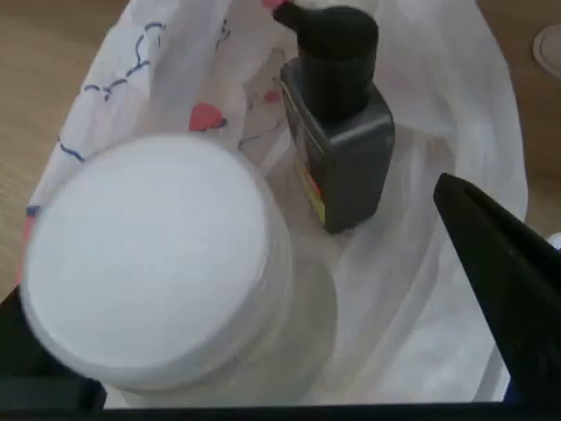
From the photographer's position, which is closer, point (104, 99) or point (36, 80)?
point (104, 99)

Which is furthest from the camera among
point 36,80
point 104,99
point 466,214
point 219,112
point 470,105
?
point 36,80

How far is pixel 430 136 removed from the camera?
0.716 ft

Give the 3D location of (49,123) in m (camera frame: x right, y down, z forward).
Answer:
(-0.209, -0.079, 0.329)

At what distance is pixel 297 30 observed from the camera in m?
0.15

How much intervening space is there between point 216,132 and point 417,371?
0.19 m

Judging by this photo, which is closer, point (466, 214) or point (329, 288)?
point (466, 214)

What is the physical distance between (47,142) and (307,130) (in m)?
0.26

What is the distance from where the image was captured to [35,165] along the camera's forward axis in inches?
12.09

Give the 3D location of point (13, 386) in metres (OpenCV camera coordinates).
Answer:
(-0.045, 0.030, 0.061)

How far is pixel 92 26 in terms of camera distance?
0.39 meters

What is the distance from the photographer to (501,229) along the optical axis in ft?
0.31

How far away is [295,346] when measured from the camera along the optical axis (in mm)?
210

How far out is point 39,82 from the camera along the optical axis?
1.176ft

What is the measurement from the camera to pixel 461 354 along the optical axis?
148 millimetres

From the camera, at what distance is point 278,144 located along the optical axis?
0.908 feet

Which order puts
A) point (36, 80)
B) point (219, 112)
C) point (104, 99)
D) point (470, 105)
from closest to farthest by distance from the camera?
point (104, 99) → point (470, 105) → point (219, 112) → point (36, 80)

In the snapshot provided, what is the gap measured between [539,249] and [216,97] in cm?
21.5

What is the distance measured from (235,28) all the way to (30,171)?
0.684ft

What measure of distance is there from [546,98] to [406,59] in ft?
0.41

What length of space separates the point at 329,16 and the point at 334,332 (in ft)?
0.51

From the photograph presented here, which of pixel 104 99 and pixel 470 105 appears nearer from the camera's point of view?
pixel 104 99

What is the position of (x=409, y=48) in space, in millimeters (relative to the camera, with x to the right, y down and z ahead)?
(77, -97, 234)
